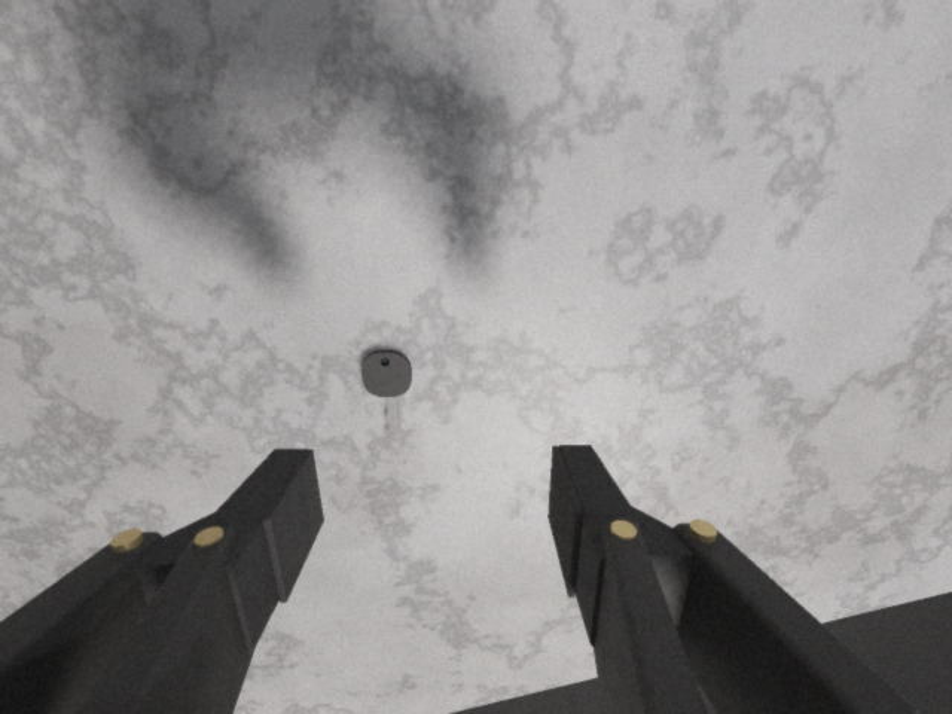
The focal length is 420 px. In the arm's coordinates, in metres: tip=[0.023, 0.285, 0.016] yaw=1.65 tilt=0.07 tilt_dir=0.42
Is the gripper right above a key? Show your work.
Key: pixel (387, 381)
Going straight down, the gripper lands at: (443, 366)
Gap right in the picture ≈ -0.024 m
Gap up in the picture ≈ -0.005 m
Picture right, in the arm's axes = (cos(yaw), sin(yaw)) = (cos(1.65), sin(1.65)) = (-0.079, 0.997)
Picture up, in the arm's axes = (-sin(yaw), cos(yaw)) = (-0.997, -0.079)
Move = gap right × picture right + gap up × picture up = -0.024 × (-0.079, 0.997) + (-0.005) × (-0.997, -0.079) = (0.007, -0.024) m
New position = tip + move = (0.023, 0.285) + (0.007, -0.024) = (0.030, 0.261) m
Length of the move = √(0.007² + (-0.024)²) = 0.025 m
Lined up (within 0.02 m)? 0.025 ≥ 0.02, so no
